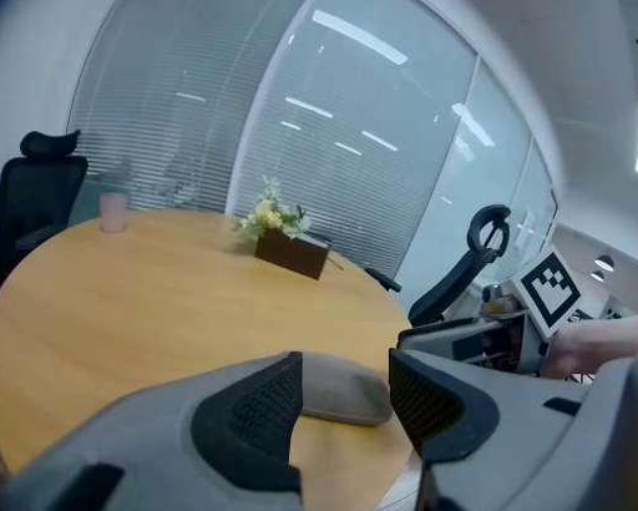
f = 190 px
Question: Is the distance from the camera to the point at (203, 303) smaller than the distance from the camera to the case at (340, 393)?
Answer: No.

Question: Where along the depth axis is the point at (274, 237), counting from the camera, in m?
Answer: 0.505 metres.

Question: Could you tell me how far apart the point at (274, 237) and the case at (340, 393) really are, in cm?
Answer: 40.9 centimetres.

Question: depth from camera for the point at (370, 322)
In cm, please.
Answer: 40.9 centimetres.

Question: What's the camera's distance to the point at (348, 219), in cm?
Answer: 100.0 centimetres.

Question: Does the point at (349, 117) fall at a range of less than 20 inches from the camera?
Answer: No.

